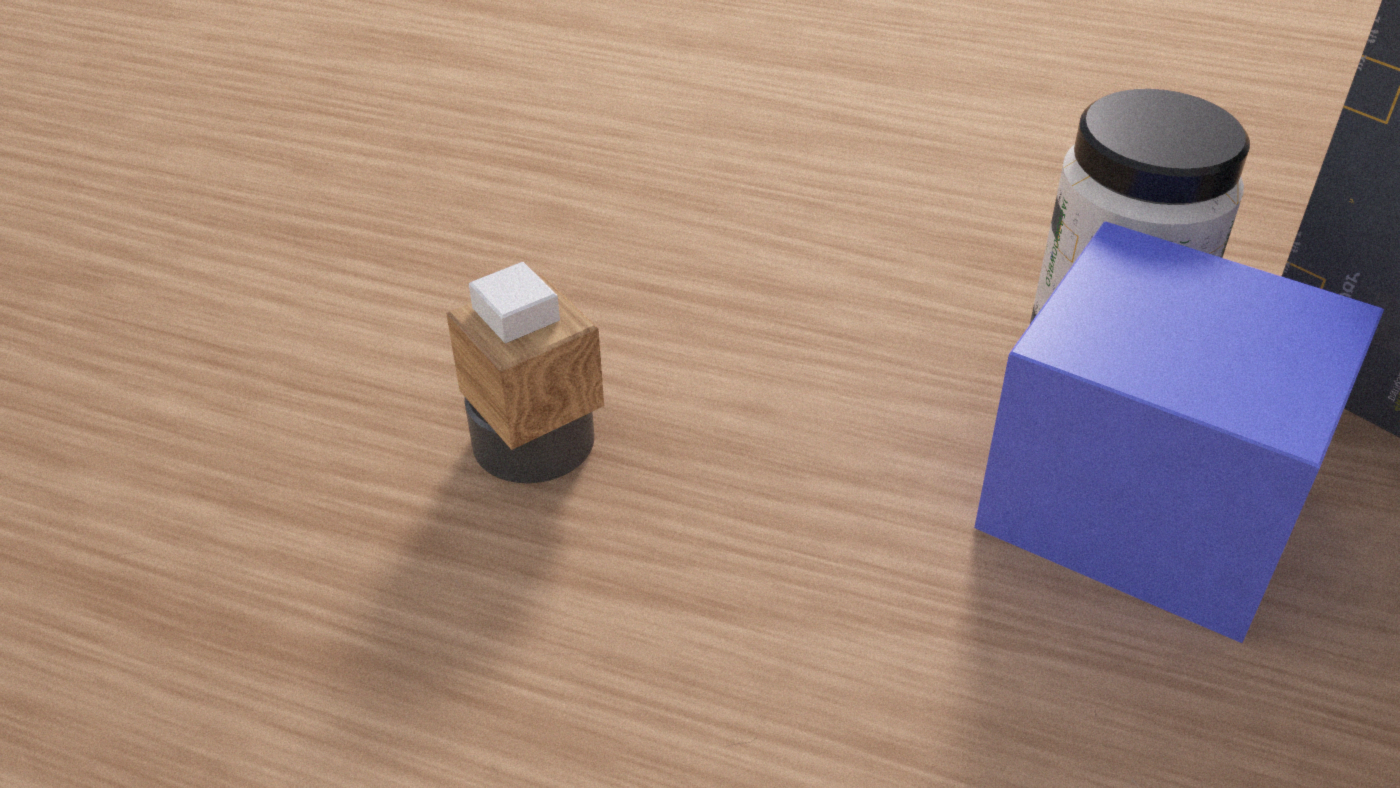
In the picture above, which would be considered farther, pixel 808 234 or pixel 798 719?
pixel 808 234

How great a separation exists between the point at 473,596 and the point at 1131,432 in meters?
0.221

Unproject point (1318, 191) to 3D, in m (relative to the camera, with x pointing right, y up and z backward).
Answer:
(0.225, 0.074, -0.475)

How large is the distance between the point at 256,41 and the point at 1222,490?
23.11 inches

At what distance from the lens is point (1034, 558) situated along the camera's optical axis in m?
0.454

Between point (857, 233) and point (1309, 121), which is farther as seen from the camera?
point (1309, 121)

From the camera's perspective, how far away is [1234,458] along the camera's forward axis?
385 mm

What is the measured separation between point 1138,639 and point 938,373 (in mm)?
141

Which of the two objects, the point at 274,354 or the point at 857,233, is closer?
the point at 274,354

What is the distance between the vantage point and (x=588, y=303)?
1.846 feet

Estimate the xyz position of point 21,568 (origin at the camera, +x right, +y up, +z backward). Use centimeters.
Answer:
(-23.6, -6.1, -45.4)

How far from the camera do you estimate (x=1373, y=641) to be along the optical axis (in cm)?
42.7

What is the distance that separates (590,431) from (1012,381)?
159 mm

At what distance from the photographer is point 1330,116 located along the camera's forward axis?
675 millimetres

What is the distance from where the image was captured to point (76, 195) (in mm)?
628

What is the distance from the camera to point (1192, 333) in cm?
41.5

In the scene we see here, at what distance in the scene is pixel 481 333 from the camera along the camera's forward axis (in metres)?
0.445
